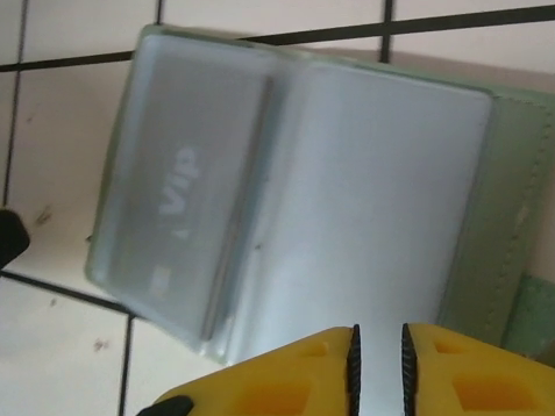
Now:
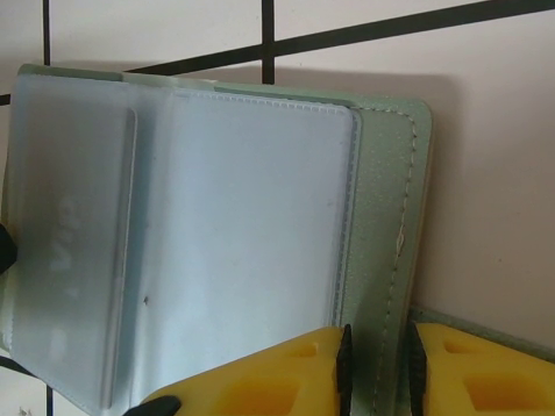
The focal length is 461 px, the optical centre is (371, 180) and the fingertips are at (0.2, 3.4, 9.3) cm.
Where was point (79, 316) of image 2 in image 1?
[186, 256]
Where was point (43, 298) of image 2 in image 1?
[148, 237]
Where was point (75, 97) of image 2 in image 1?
[206, 59]
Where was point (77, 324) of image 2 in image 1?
[182, 263]
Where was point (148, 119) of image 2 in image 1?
[282, 86]
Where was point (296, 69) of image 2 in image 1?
[413, 48]
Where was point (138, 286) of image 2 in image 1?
[250, 235]
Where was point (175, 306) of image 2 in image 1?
[287, 254]
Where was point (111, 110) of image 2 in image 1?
[245, 75]
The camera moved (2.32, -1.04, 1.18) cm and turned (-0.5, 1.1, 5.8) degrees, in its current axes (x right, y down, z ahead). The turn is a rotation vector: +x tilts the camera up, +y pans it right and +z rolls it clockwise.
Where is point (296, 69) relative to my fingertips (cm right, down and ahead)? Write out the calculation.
Same point in image 1: (413, 48)
Lens distortion: small
Without the rotation = (413, 48) rotated by (0.5, -1.1, -5.8) degrees = (390, 41)
Disparity in x = 390 − 296 = 94 px
Pixels from centre = 390 − 371 = 19 px
Depth = (focal length × move right − pixels from centre × move ahead) ÷ disparity = (461 × 2.32 − 19 × 1.18) ÷ 94 = (1069.52 − 22.42) ÷ 94 = 1047.1 ÷ 94 = 11.1 cm
Right of the camera = (x − centre x) × depth ÷ focal length = (296 − 371) × 11.1 ÷ 461 = -1.8 cm
Down from the camera = (y − centre y) × depth ÷ focal length = (69 − 180) × 11.1 ÷ 461 = -2.7 cm
From the fingertips = (right, down, depth) − fingertips = (-1.8, -2.7, 11.1) − (0.2, 3.4, 9.3) = (-2.0, -6.1, 1.8) cm
Would the fingertips close on that exact spot? no
